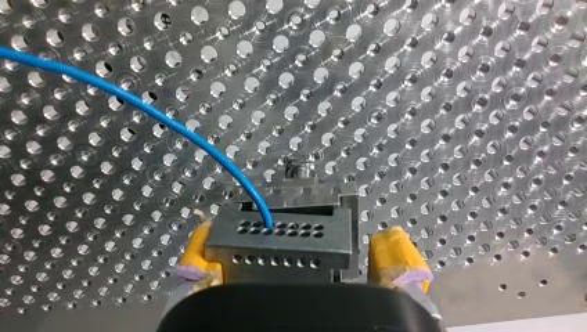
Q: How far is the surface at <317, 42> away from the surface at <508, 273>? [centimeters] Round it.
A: 21 cm
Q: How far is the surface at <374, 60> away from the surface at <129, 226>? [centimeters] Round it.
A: 19 cm
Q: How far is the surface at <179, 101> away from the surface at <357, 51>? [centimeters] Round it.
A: 10 cm
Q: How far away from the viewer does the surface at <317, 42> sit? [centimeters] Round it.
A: 22 cm
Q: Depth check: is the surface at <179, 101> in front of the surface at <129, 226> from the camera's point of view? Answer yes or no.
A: Yes
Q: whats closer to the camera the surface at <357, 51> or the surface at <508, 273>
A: The surface at <357, 51>
